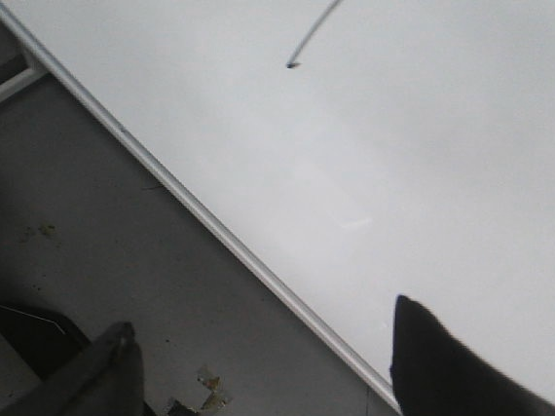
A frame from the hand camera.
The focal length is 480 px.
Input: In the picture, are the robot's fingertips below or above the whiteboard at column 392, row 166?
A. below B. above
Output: A.
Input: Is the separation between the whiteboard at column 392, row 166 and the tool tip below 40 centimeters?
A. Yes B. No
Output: A.
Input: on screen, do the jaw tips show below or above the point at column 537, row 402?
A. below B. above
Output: B.
